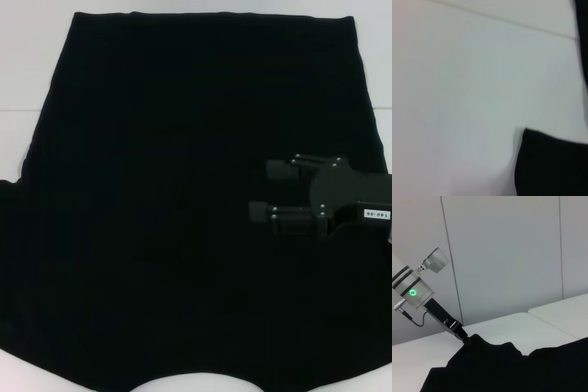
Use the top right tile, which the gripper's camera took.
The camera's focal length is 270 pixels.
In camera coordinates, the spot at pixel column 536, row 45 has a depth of 33.1 centimetres.
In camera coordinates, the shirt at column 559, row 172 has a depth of 24.8 centimetres.
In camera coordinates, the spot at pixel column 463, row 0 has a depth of 33.9 centimetres.
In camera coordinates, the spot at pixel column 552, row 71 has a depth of 31.5 centimetres.
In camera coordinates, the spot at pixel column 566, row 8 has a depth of 38.9 centimetres.
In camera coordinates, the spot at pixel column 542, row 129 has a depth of 27.0 centimetres.
